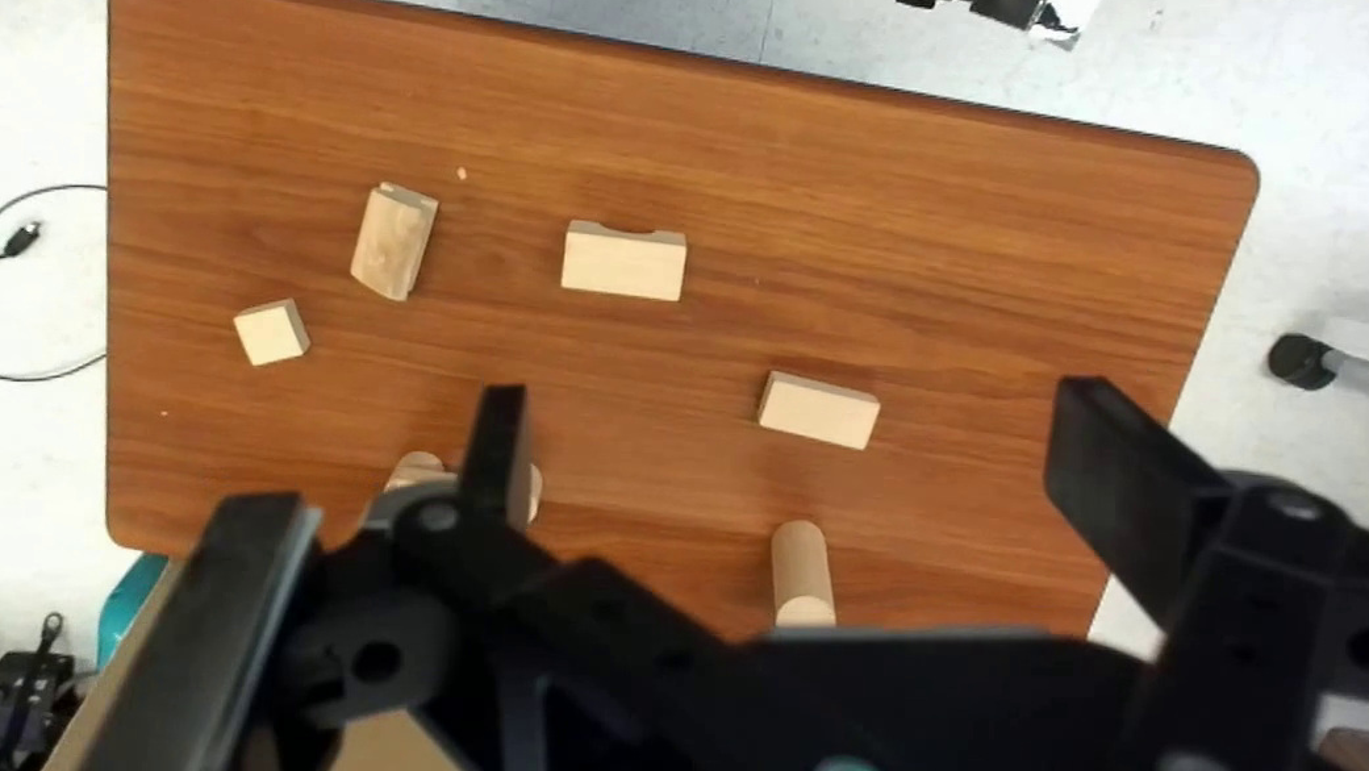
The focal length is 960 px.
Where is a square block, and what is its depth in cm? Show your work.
Location: (271, 325)
Edge pixels: (242, 344), (301, 322)
Size in the image = sqrt((301 - 242)**2 + (344 - 322)**2) = 63 px
Actual size ~ 3.6 cm
Depth = focal length * actual size / size in the image = 960 * 3.6 / 63 = 54.9 cm
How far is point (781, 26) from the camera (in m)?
1.215
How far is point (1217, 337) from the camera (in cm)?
133.3
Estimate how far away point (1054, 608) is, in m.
0.571
